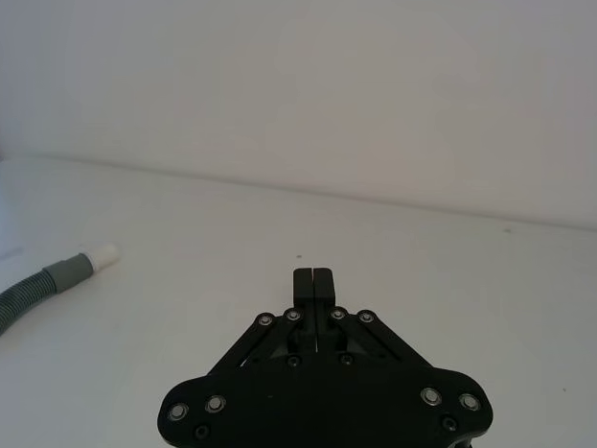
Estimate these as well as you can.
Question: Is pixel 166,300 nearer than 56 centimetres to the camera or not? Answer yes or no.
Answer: yes

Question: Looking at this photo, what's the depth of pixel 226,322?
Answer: 31.0 centimetres

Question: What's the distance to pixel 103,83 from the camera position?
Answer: 56.2 centimetres

